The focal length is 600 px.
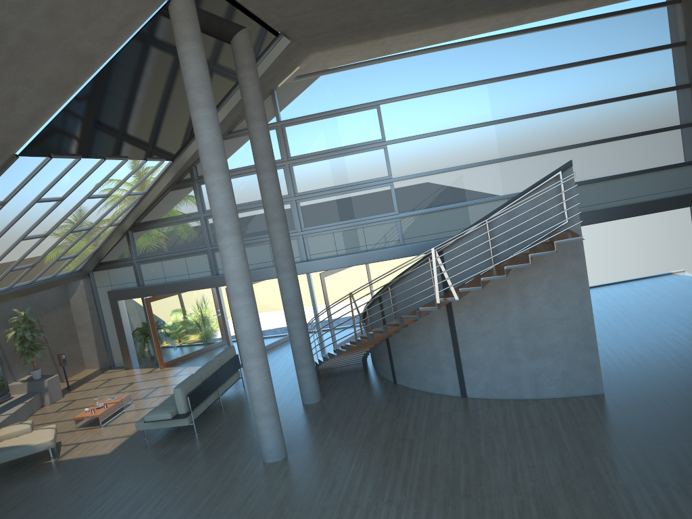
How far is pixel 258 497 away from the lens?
8039 mm

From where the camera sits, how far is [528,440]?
823 centimetres

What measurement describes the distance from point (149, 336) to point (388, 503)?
12.1 meters

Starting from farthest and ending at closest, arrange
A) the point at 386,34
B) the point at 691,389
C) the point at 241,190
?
the point at 241,190 > the point at 386,34 > the point at 691,389

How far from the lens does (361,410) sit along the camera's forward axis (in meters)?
10.5

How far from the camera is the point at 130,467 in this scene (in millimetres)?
9832

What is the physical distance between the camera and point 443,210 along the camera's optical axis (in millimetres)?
14480

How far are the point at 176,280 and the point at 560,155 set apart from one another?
406 inches

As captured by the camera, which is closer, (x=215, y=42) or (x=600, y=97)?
(x=215, y=42)

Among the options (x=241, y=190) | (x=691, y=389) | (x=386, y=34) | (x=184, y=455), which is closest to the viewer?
(x=691, y=389)

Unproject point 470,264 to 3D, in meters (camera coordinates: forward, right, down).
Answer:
(9.65, 2.00, 0.08)

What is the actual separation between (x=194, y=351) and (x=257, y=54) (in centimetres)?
878

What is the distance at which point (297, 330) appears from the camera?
1114 cm

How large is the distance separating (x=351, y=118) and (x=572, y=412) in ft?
28.1

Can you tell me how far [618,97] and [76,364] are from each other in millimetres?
16215

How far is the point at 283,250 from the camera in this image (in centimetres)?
1097

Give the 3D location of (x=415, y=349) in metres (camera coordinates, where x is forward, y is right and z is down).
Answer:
(10.76, 1.26, 1.61)

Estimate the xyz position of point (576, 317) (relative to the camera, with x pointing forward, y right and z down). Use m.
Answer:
(9.18, 3.54, 0.90)

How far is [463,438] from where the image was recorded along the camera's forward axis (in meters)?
8.63

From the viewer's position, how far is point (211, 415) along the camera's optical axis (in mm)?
11658

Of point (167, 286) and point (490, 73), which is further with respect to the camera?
point (167, 286)

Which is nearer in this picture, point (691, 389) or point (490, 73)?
point (691, 389)

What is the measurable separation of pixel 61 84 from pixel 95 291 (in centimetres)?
1012
